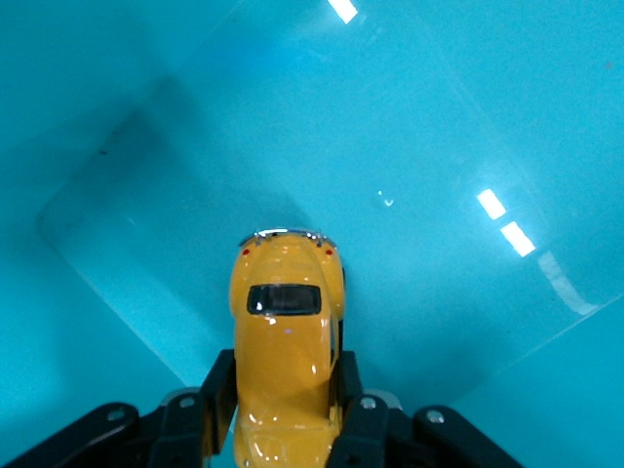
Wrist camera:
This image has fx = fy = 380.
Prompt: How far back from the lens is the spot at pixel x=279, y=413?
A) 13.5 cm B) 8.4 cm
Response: A

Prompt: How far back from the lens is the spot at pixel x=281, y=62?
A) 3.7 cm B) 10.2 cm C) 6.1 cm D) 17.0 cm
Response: D

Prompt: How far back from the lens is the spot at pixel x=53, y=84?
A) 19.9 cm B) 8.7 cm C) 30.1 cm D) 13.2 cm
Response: D

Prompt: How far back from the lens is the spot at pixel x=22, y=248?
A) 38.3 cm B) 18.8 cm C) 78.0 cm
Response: B

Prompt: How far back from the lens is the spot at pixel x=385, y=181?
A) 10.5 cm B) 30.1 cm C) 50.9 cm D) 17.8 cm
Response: D

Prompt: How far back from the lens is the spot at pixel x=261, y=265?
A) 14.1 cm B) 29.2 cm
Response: A

